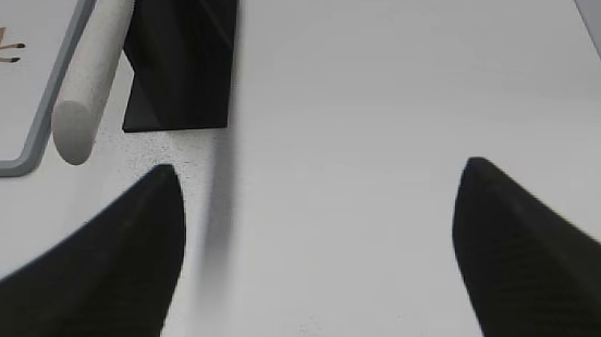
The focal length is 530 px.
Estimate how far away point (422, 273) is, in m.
0.343
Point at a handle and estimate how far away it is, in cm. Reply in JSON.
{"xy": [84, 91], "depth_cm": 24.8}
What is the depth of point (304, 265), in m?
0.347
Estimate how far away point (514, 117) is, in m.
0.411
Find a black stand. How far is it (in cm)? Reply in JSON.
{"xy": [179, 44], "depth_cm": 39.5}
